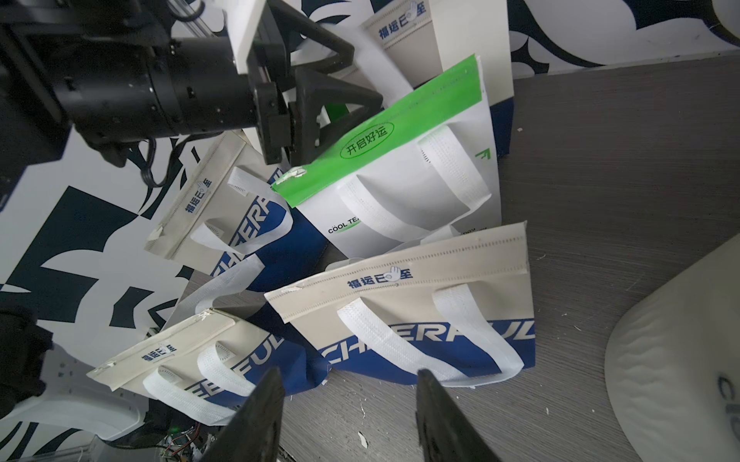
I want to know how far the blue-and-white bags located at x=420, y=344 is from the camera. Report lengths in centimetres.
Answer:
Depth: 22.9 centimetres.
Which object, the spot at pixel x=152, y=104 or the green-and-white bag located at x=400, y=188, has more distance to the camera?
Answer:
The green-and-white bag located at x=400, y=188 is further.
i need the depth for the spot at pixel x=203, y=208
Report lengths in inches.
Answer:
14.6 inches.
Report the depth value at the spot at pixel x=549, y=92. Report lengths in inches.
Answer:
Around 17.2 inches.
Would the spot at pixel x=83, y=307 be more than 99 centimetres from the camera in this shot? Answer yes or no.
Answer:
No.
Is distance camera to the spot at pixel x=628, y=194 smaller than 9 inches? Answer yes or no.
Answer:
No.
